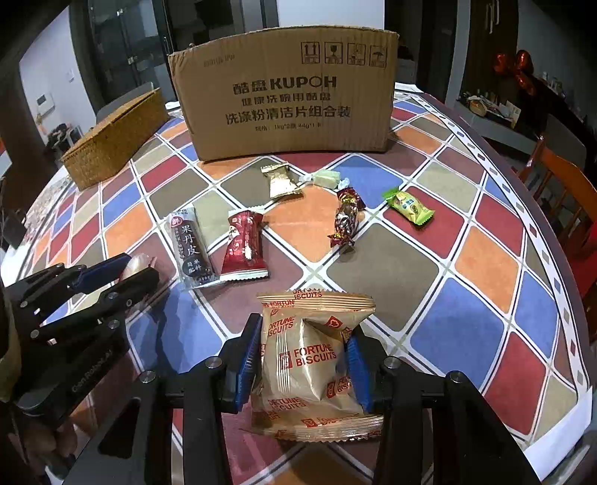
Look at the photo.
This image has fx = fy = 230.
1. Could you tell me how far apart point x=388, y=190 and point x=228, y=216 really are?
15 centimeters.
2. Quick check: how far is point x=166, y=133 from point x=426, y=247?
49 centimeters.
3. Is the camera more than 41 centimeters away from point x=388, y=190?
No.
4. Point x=228, y=216 closer than 10 centimeters to the lens?
No.
5. Please give distance of point x=430, y=435 from point x=150, y=134.
62 centimeters.
